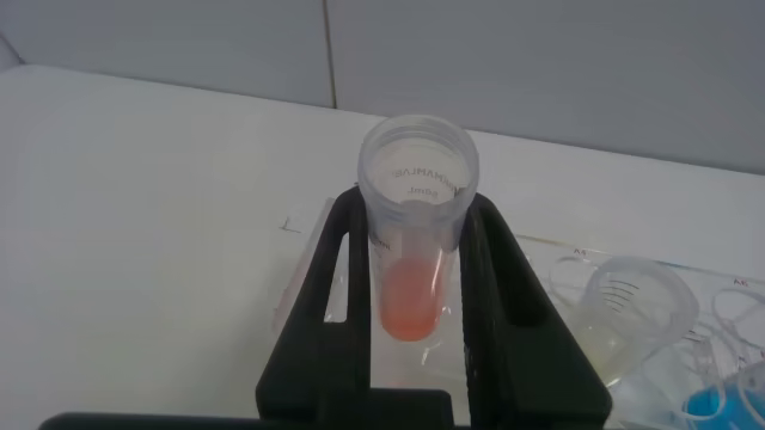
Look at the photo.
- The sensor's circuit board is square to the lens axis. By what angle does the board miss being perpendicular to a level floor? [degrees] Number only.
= 49
